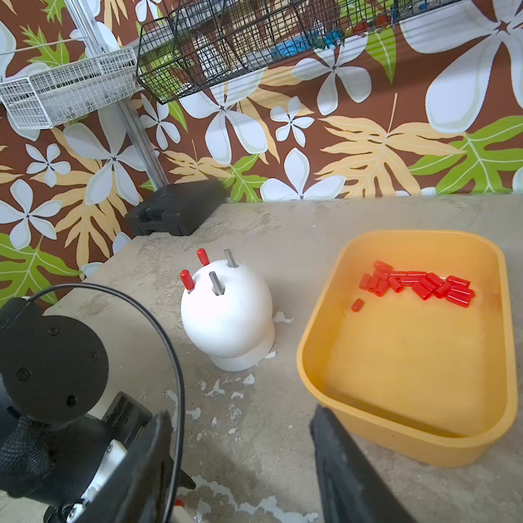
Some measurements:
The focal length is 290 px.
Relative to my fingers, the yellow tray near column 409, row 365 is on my right.
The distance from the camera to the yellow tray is 30.9 cm.
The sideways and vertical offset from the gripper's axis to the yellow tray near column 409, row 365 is 17.6 cm right and 14.2 cm down.
